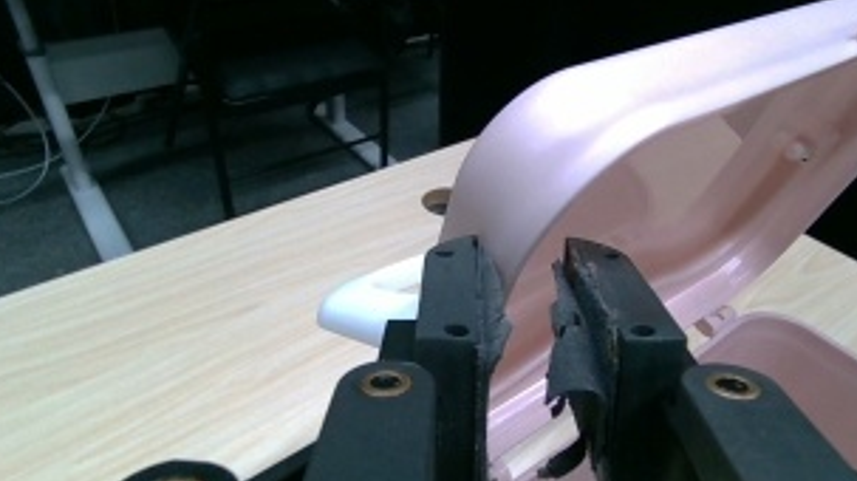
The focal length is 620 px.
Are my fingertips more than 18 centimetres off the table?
Yep
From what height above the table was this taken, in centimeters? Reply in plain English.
The lens's height over the table is 32.6 centimetres.
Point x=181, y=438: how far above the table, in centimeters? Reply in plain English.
Measured up from the table, point x=181, y=438 is at 0.0 centimetres.
